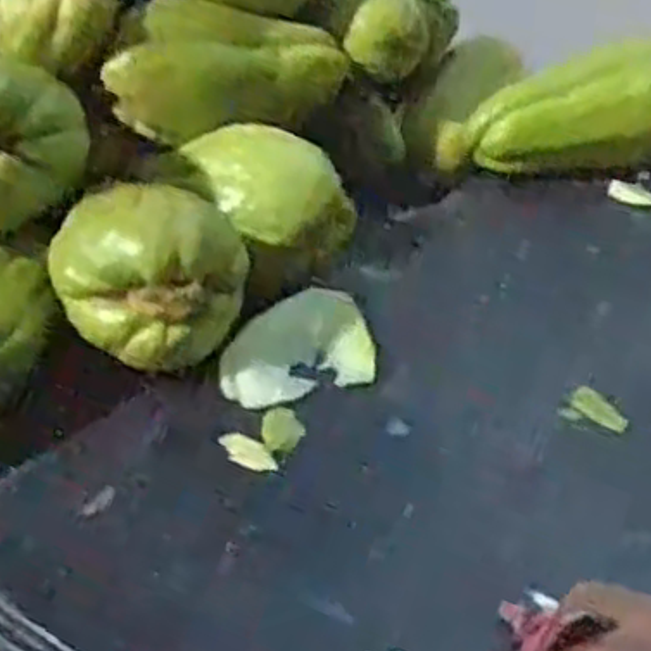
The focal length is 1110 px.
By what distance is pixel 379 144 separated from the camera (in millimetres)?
745

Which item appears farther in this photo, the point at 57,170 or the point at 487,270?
the point at 487,270

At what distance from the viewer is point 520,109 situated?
70.7cm

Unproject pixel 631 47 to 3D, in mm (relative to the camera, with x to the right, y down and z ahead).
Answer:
(186, -169, 699)

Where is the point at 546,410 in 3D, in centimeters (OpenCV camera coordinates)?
(10.2, 3.9, 51.5)

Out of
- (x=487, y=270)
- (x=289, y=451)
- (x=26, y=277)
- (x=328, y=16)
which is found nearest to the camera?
(x=289, y=451)

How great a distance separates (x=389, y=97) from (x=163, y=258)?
0.993 ft

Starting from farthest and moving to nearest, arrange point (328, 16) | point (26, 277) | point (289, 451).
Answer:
point (328, 16) → point (26, 277) → point (289, 451)

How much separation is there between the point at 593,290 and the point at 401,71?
0.673 ft

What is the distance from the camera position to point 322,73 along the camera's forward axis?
2.317 feet

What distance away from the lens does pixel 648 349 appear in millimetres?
558

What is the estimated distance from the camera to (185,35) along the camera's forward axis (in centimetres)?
64.5

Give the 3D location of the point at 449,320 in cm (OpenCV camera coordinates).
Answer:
(6.3, -0.2, 56.9)

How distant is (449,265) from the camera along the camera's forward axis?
0.63 meters

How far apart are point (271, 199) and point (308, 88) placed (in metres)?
0.12

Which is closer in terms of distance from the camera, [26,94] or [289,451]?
[289,451]

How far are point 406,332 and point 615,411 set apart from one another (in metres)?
0.11

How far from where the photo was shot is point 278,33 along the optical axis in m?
0.68

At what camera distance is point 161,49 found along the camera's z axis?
0.64 metres

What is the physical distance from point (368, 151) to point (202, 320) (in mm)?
260

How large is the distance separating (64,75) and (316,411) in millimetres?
267

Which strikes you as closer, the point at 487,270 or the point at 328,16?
the point at 487,270

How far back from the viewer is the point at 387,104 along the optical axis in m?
0.75
